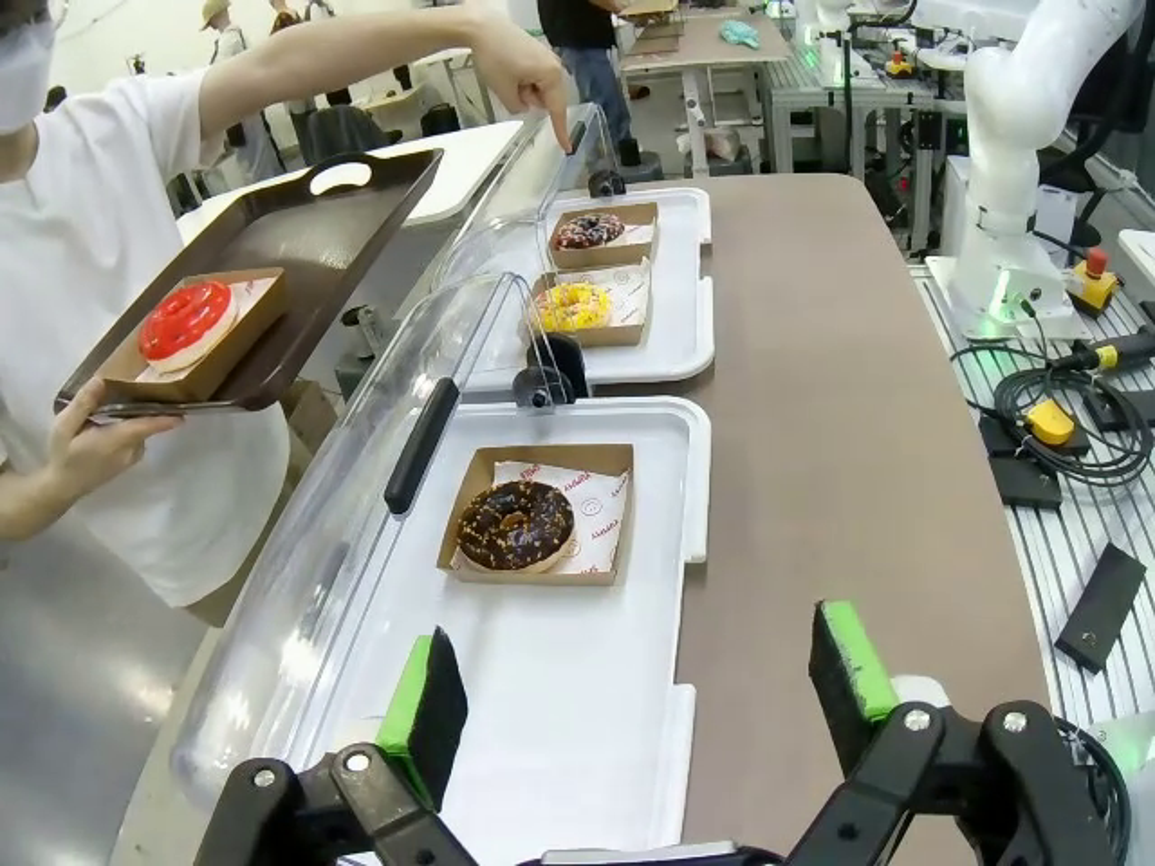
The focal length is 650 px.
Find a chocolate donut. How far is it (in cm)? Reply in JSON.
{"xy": [515, 527], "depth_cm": 50.7}
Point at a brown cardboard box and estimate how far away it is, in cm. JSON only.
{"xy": [587, 459], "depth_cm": 56.0}
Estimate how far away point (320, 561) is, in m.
0.326
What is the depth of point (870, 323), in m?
0.664
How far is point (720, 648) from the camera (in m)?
0.434
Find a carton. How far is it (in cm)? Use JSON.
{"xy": [636, 215], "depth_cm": 90.4}
